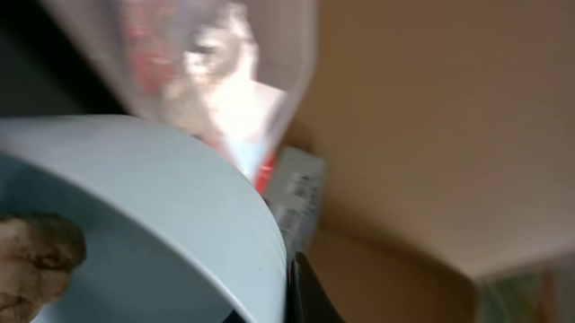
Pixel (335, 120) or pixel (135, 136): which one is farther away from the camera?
pixel (335, 120)
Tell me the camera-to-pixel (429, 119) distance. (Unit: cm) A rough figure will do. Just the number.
57
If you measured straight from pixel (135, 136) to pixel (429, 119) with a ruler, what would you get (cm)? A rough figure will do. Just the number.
59
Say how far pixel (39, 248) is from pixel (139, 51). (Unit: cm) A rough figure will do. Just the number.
19
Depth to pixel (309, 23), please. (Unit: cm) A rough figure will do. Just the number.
32
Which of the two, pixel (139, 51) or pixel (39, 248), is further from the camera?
pixel (139, 51)
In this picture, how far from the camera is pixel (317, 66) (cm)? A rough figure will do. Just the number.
58
